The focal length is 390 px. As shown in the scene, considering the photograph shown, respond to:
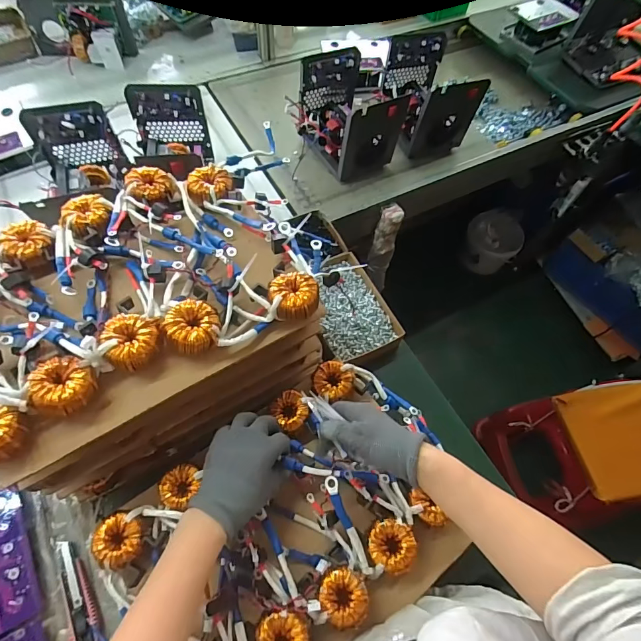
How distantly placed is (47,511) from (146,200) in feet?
1.58

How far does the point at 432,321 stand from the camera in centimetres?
184.1

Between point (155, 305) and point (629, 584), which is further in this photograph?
point (155, 305)

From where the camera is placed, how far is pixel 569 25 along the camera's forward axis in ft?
4.00

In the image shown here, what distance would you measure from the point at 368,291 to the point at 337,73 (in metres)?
0.53

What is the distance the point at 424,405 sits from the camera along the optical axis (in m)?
0.71

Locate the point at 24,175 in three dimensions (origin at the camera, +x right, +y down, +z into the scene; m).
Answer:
(-0.667, -0.325, 0.883)

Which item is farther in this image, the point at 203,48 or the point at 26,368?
the point at 203,48

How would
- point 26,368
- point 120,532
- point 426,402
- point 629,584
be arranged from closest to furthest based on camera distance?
point 629,584
point 26,368
point 120,532
point 426,402

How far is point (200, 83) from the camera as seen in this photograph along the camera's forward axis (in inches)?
43.43

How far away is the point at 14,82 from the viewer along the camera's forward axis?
1.10 metres

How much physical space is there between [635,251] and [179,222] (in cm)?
162.1

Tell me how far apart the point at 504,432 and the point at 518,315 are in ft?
2.12

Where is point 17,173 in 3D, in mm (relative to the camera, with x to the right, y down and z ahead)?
(-686, -332, 889)

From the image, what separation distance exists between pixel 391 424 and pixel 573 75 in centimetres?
132.4

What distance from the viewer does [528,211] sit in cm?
149.9

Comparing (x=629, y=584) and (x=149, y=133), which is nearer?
(x=629, y=584)

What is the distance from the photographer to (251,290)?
1.574 ft

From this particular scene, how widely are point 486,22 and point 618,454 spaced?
135.0cm

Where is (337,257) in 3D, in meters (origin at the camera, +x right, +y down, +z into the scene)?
(0.034, -0.127, 0.791)

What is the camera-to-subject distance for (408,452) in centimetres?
40.8

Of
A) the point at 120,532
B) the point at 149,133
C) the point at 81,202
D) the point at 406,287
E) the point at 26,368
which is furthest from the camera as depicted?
the point at 406,287

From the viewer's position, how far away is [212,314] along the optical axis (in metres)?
0.46
